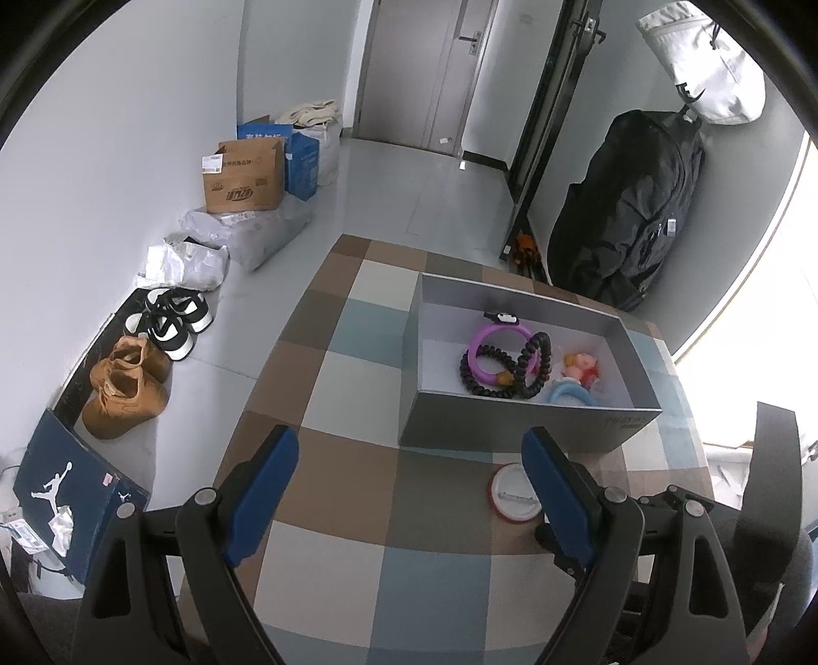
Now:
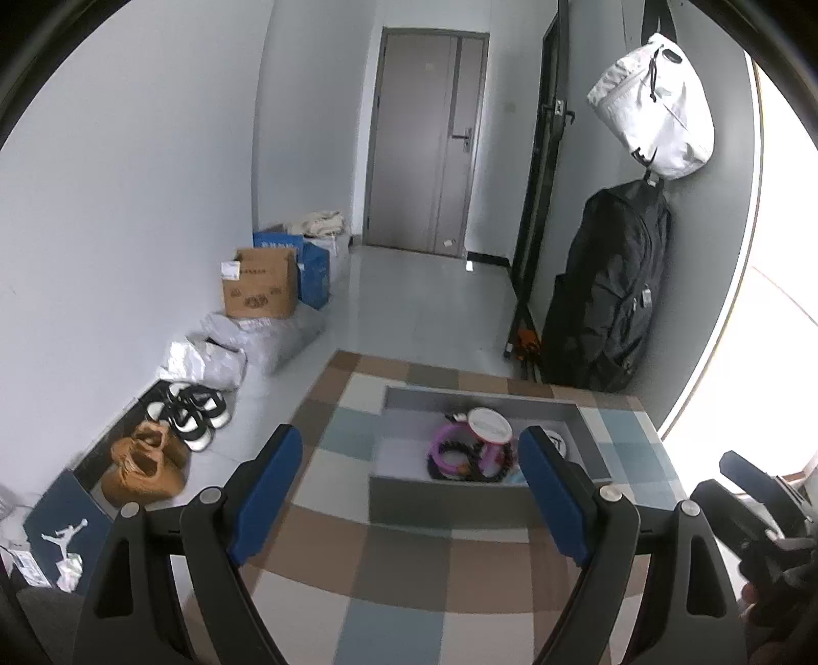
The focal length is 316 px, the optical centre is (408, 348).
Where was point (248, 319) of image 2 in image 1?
[231, 213]
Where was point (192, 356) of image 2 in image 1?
[171, 258]
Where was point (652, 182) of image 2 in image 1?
[688, 118]
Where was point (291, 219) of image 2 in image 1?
[278, 111]
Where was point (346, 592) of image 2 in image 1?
[380, 538]
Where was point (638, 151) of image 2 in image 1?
[683, 86]
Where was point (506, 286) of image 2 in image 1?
[503, 189]
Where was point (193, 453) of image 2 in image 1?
[174, 363]
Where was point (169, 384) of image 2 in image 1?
[147, 292]
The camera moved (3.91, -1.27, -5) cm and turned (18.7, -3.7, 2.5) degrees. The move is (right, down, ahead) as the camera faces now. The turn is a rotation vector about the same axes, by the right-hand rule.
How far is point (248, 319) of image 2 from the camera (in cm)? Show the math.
Match in image 1: (231, 213)
Lens distortion: too large to triangulate
Depth ≈ 104.4 cm
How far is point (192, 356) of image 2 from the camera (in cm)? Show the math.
Match in image 1: (171, 258)
Lens distortion: too large to triangulate
Depth ≈ 83.2 cm
